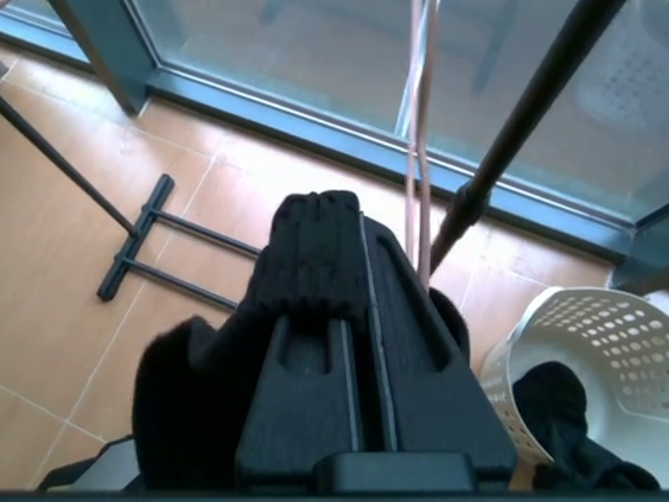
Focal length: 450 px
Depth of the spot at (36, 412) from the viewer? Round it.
Its depth is about 1.10 m.

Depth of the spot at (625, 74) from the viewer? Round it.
Its depth is about 0.86 m.

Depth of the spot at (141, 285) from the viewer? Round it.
Its depth is about 1.21 m.

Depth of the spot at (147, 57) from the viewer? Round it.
Its depth is about 1.33 m.

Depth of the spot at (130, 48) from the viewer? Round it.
Its depth is about 1.25 m.

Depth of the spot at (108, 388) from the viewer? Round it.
Its depth is about 1.13 m.

